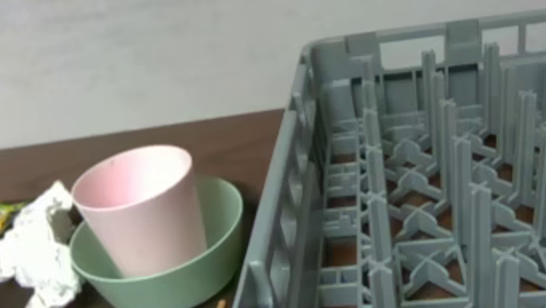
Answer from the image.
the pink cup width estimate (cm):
6.5
